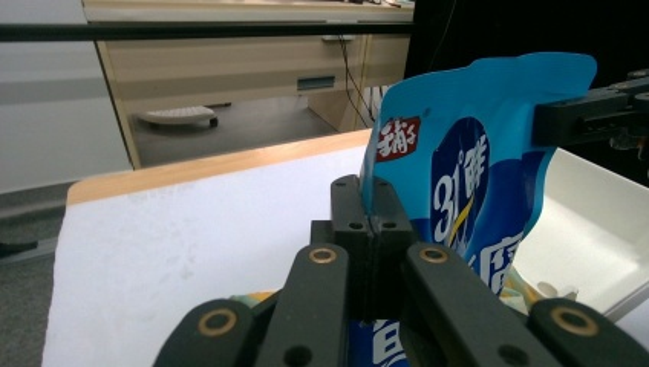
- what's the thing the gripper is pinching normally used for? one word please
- packaging
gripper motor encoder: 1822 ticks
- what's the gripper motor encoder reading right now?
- it's reading 1822 ticks.
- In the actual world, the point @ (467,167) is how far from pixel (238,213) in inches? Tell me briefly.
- Looks like 13.5 in.
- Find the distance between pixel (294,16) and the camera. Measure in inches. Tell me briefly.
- Close to 55.6 in.
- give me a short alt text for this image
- a robot gripper holds up a blue pouch above a white work surface.
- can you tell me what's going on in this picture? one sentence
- a black robot gripper is holding a shiny blue pouch with white writing over a white-topped table, with a white tray off to the right.
